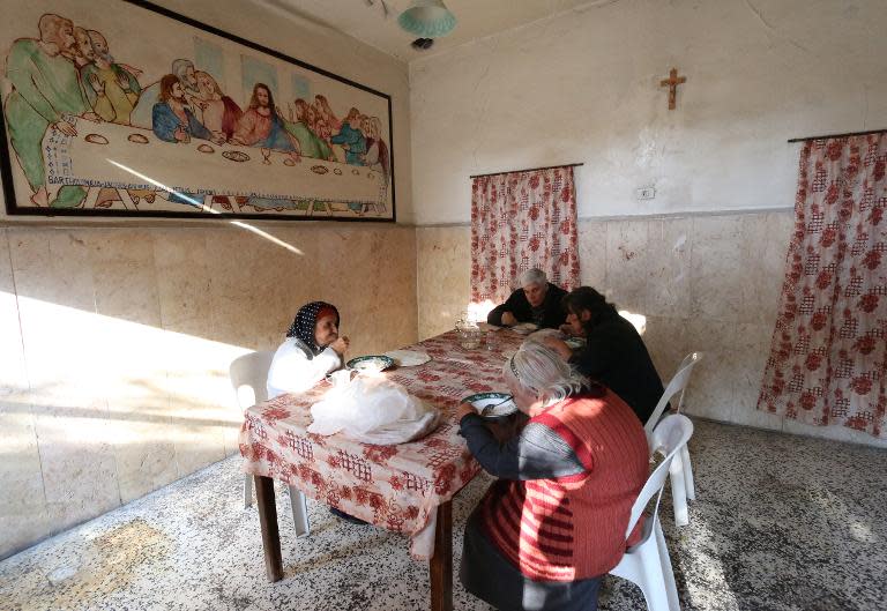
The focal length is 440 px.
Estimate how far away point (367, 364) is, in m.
2.11
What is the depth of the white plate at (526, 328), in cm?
292.3
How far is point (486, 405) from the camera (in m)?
1.62
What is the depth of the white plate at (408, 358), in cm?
226.4
